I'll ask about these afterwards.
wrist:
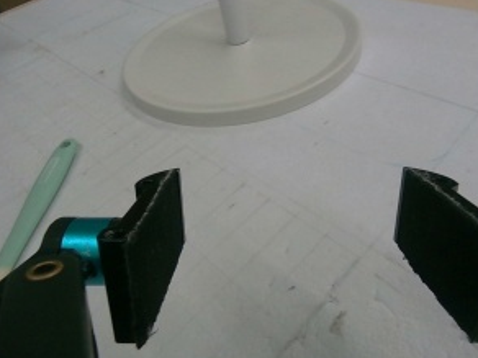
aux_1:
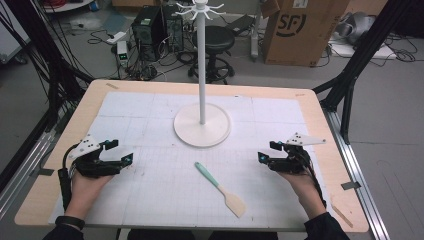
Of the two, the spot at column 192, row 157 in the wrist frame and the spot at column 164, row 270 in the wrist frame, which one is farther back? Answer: spot at column 192, row 157 in the wrist frame
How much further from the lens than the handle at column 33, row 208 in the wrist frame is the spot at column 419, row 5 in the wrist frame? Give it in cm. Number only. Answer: 9.7
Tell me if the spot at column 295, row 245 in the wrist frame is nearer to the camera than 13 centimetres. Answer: Nope.
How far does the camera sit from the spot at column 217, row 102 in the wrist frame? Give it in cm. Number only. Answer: 25.1
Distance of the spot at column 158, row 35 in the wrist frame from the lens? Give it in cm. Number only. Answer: 35.1
